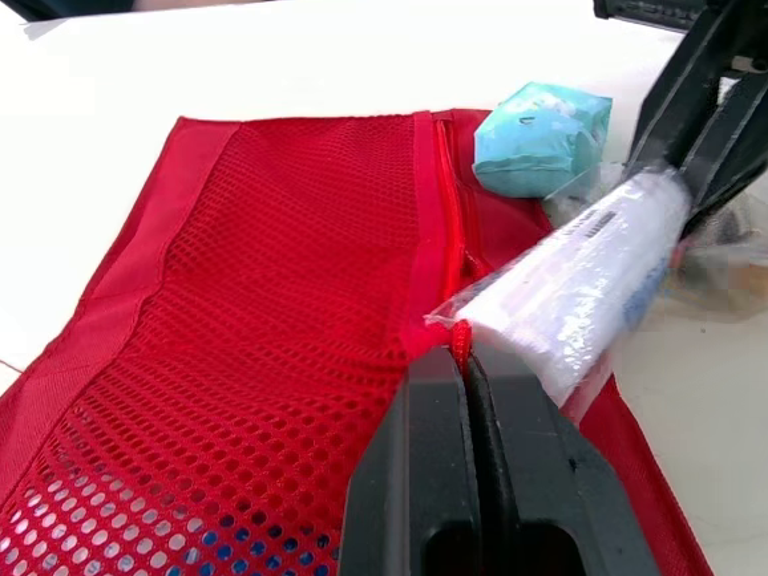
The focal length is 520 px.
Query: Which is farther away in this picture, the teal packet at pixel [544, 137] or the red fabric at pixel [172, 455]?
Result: The teal packet.
